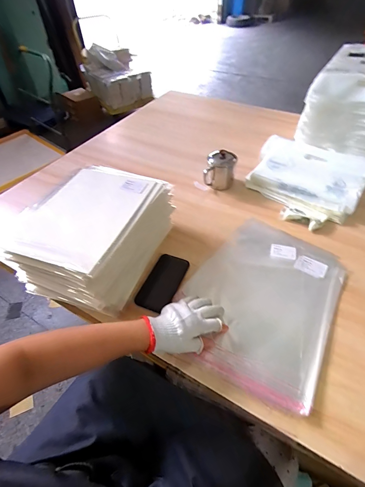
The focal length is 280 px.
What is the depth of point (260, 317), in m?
0.59
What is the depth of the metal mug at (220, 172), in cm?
85.8
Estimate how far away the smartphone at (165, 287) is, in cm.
64.4
